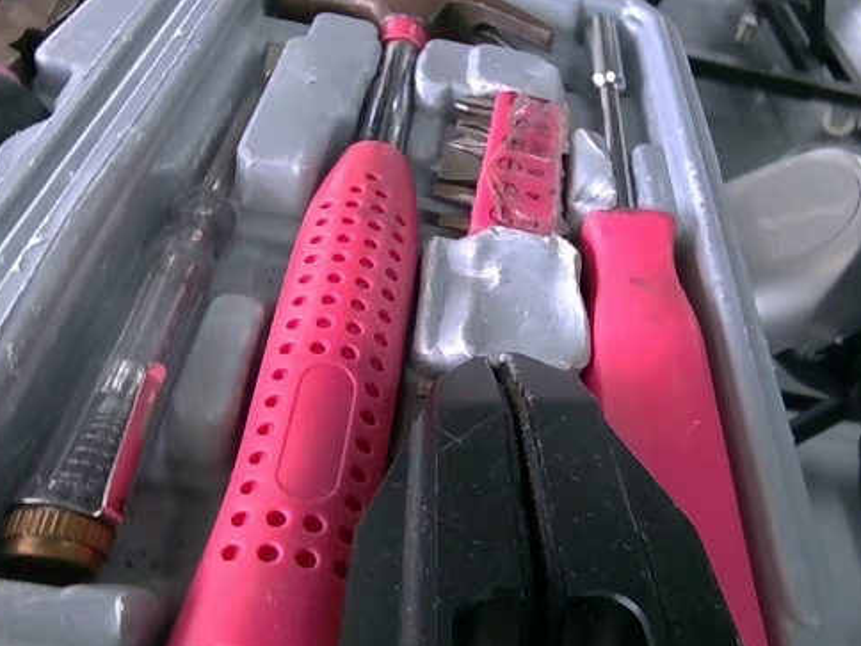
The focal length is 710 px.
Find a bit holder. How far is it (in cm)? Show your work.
Position in the image: (507, 166)
Edges: (483, 161), (562, 174)
Span in the image = √((562 − 483)² + (174 − 161)²) = 80 px
Real span ≈ 1.7 cm
Distance from the camera = focal length × real span / span in the image = 710 × 1.7 / 80 = 15.1 cm
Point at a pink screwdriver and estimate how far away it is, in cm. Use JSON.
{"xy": [653, 381], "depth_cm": 11.3}
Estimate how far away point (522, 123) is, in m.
0.155
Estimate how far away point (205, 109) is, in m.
0.139
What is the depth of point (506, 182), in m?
0.142
